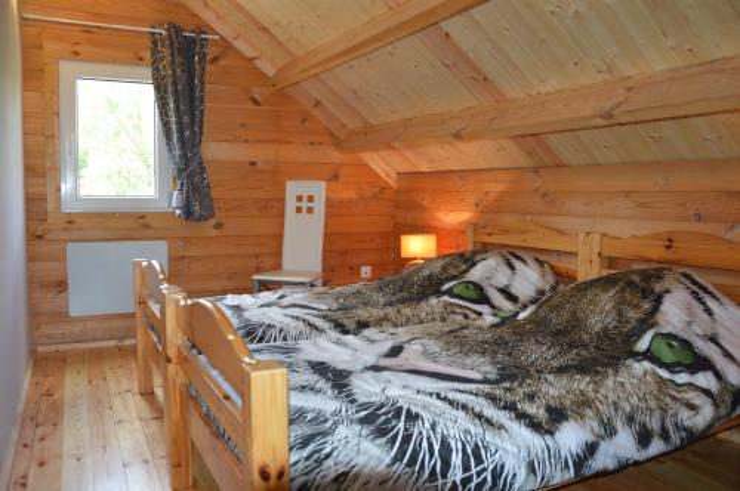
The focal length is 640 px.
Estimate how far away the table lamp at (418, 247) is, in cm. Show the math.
Edge pixels: (400, 249), (437, 249)
True size ≈ 25.6 cm
Apparent size = 437 - 400 = 37 px
Distance from the camera = focal length · true size / apparent size = 640 · 25.6 / 37 = 442.8 cm
